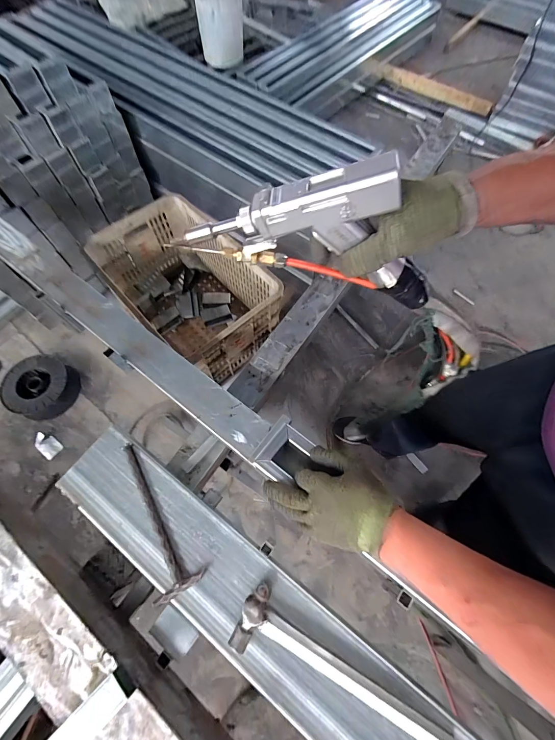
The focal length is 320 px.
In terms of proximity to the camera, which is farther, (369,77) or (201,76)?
(369,77)

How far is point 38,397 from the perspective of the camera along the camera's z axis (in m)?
1.273

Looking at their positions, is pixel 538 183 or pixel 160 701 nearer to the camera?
pixel 538 183

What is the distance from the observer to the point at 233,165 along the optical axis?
1.059 meters

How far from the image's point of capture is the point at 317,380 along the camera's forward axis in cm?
141.1

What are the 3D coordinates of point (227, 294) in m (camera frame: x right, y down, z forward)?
(-0.184, -0.277, 1.165)

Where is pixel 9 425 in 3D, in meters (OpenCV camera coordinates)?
(-1.105, 0.228, 1.312)

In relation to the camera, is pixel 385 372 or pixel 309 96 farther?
pixel 309 96

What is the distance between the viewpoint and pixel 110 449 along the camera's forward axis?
2.056 ft

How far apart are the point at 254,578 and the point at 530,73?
263.5 centimetres

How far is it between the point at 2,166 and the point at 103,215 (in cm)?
33.5

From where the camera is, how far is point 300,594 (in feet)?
1.747

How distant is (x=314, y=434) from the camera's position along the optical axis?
1.346 m

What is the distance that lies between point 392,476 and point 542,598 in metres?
1.090

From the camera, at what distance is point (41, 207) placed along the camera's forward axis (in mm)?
1118

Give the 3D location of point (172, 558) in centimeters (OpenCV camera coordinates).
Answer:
(-18.0, 32.3, 54.7)

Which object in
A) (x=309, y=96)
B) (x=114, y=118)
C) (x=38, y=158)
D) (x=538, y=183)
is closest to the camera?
(x=538, y=183)

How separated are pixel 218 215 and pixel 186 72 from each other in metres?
0.581

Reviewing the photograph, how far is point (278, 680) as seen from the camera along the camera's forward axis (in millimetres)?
485

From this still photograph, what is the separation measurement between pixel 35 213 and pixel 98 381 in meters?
0.676

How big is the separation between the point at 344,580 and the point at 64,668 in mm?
928

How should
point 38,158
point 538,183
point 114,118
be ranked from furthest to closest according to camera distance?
1. point 114,118
2. point 38,158
3. point 538,183

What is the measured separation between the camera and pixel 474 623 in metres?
0.284
